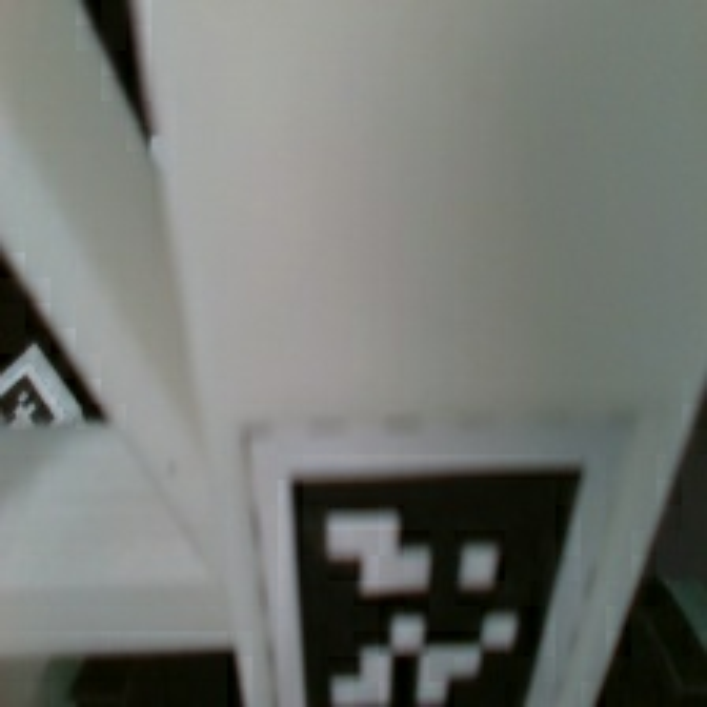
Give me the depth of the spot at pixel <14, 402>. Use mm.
161
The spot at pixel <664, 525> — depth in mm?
174
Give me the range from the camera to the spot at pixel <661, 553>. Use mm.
169
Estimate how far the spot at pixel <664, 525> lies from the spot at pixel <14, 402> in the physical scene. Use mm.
219
